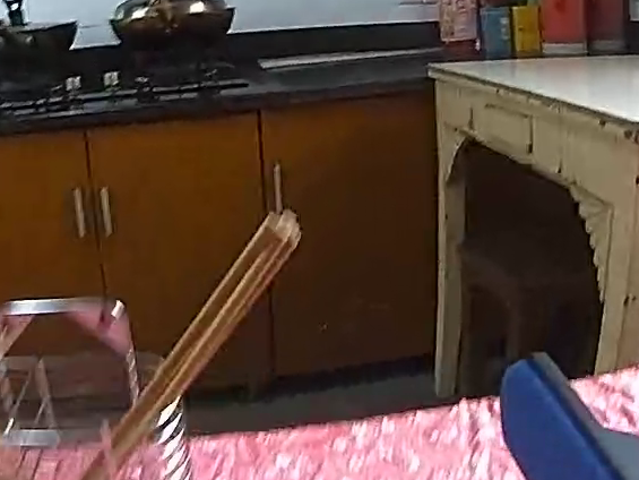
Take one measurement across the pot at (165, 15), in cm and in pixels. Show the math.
Real size ≈ 28.4 cm
Opposite edges: (111, 18), (228, 5)
Size in pixels = √((228 − 111)² + (18 − 5)²) = 118 px
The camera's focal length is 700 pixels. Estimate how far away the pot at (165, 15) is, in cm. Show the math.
Depth = focal length × real size / size in pixels = 700 × 28.4 / 118 = 168.5 cm
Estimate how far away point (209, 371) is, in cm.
162.2
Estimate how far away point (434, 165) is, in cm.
153.5
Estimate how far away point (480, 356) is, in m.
1.43
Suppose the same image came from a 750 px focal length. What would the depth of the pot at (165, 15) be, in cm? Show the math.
Depth = focal length × real size / size in pixels = 750 × 28.4 / 118 = 180.5 cm
